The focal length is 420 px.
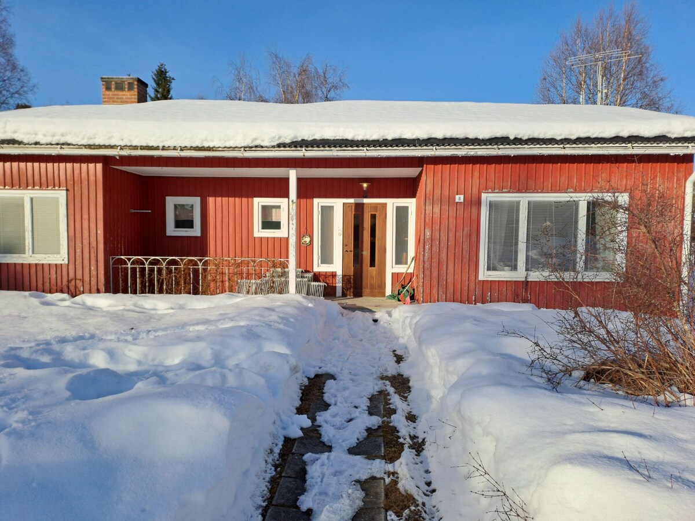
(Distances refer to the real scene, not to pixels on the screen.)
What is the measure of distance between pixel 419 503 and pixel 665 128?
6949 millimetres

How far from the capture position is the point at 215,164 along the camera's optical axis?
7906mm

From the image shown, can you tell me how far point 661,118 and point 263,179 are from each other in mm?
7518

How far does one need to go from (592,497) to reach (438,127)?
6109mm

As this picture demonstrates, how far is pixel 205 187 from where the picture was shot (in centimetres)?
936

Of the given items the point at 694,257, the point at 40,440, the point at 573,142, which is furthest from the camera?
the point at 573,142

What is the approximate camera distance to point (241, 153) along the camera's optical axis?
23.5 feet

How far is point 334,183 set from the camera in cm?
923

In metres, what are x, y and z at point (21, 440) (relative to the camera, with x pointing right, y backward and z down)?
(-1.64, -2.10, 0.90)

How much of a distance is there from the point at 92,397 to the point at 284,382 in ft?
4.96

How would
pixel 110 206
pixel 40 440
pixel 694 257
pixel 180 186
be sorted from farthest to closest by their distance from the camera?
pixel 180 186
pixel 110 206
pixel 694 257
pixel 40 440

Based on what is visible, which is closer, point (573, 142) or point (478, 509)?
point (478, 509)

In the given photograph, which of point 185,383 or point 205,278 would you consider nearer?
point 185,383

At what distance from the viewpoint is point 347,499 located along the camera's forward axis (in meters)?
2.60

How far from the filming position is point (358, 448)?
3.25 metres

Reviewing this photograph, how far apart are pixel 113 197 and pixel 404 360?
21.1 feet

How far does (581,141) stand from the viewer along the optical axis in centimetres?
664

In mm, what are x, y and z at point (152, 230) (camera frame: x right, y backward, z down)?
(-4385, -9414, -671)

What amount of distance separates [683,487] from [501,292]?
5.71m

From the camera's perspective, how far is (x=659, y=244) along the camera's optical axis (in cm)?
322

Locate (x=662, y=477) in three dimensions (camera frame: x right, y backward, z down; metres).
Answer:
(1.38, -1.83, 0.95)

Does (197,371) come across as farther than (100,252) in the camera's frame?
No

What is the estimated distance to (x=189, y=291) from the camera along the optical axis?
859 cm
